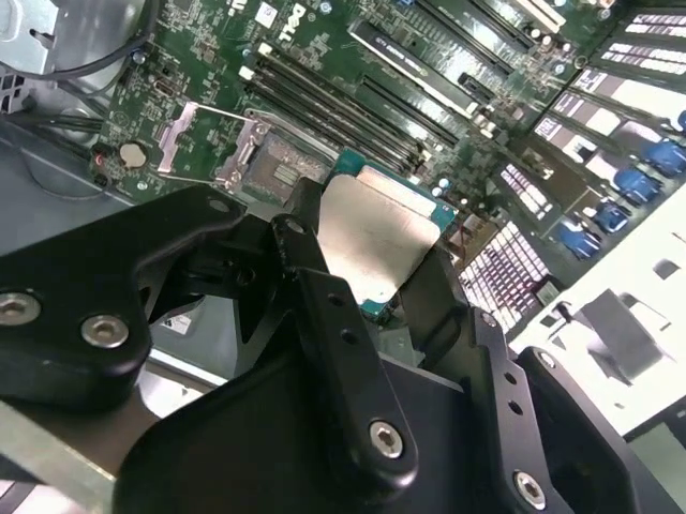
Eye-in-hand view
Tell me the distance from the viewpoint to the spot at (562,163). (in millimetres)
275
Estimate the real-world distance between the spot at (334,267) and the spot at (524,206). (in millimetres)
192
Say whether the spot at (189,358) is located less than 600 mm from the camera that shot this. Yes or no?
Yes
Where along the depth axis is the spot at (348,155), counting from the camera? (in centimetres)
13.3
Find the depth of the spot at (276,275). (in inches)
3.9
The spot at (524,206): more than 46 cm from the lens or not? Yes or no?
No
